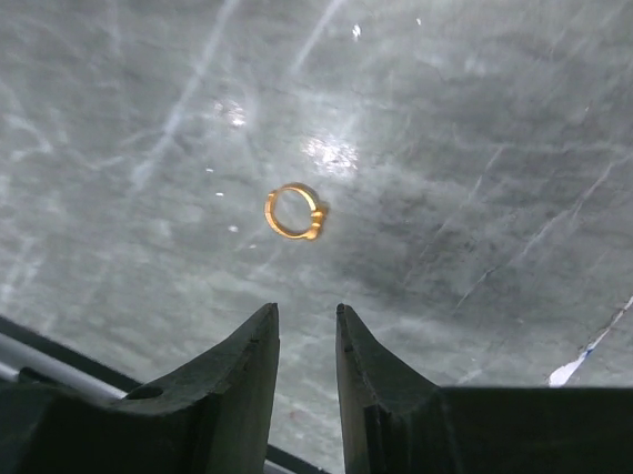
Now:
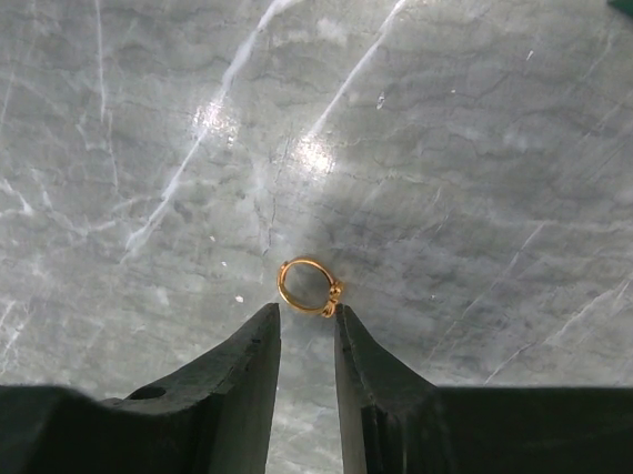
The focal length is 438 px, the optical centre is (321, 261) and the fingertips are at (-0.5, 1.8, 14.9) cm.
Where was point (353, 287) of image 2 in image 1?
[334, 213]
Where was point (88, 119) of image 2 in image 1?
[101, 59]
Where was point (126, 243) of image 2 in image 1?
[132, 177]
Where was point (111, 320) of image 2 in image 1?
[118, 253]
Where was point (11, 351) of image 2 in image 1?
[28, 288]
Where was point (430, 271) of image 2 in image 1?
[403, 196]
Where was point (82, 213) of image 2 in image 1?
[94, 149]
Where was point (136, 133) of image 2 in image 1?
[142, 71]
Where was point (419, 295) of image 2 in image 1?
[393, 220]
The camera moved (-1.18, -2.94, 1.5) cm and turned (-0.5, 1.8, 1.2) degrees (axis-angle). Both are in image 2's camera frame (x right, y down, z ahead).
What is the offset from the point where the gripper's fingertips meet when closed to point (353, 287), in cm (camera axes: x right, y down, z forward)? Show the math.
Match in image 1: (334, 213)
Lens distortion: small
Without the rotation = (334, 213) rotated by (0.5, -1.8, -1.2) degrees = (319, 209)
Disparity in y = 209 − 287 = -78 px
Pixels from centre = 209 − 261 = -52 px
Depth = (focal length × move down − pixels from centre × move ahead) ÷ disparity = (438 × (-2.94) − (-52) × 1.5) ÷ (-78) = (-1287.72 − (-78)) ÷ (-78) = -1209.72 ÷ (-78) = 15.5 cm
Right of the camera = (x − centre x) × depth ÷ focal length = (353 − 321) × 15.5 ÷ 438 = 1.1 cm
Down from the camera = (y − centre y) × depth ÷ focal length = (287 − 261) × 15.5 ÷ 438 = 0.9 cm
From the fingertips = (right, down, depth) − fingertips = (1.1, 0.9, 15.5) − (-0.5, 1.8, 14.9) = (1.6, -0.9, 0.6) cm
If I closed now, would that point be between the fingertips? maybe
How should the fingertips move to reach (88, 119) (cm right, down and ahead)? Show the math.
Match in image 1: (101, 59)
Lens distortion: small
Without the rotation = (101, 59) rotated by (0.5, -1.8, -1.2) degrees = (78, 56)
Disparity in y = 56 − 119 = -63 px
Pixels from centre = 56 − 261 = -205 px
Depth = (focal length × move down − pixels from centre × move ahead) ÷ disparity = (438 × (-2.94) − (-205) × 1.5) ÷ (-63) = (-1287.72 − (-307.5)) ÷ (-63) = -980.22 ÷ (-63) = 15.6 cm
Right of the camera = (x − centre x) × depth ÷ focal length = (88 − 321) × 15.6 ÷ 438 = -8.3 cm
Down from the camera = (y − centre y) × depth ÷ focal length = (119 − 261) × 15.6 ÷ 438 = -5.1 cm
From the fingertips = (right, down, depth) − fingertips = (-8.3, -5.1, 15.6) − (-0.5, 1.8, 14.9) = (-7.8, -6.9, 0.7) cm
If I closed now, would that point be between the fingertips? no
